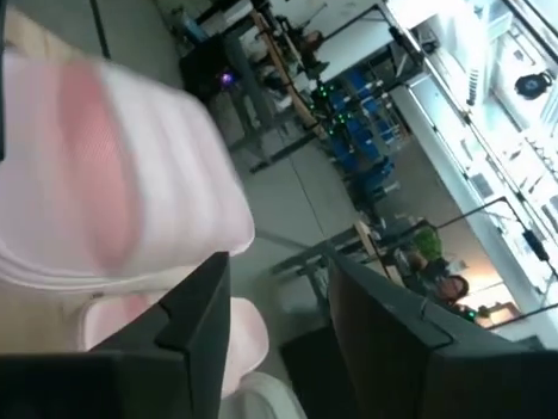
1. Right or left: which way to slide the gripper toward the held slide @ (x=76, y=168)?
left
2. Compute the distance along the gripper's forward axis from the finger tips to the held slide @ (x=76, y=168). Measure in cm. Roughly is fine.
3
